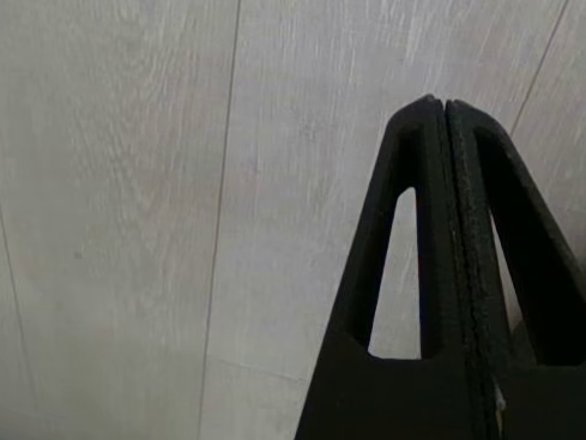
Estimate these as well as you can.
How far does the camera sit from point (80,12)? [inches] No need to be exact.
22 inches
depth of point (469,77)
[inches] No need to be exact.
20 inches
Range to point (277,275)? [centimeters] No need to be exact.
71 centimeters
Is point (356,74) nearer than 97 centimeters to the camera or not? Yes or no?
yes
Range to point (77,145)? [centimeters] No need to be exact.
66 centimeters
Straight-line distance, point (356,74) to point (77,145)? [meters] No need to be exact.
0.26 meters
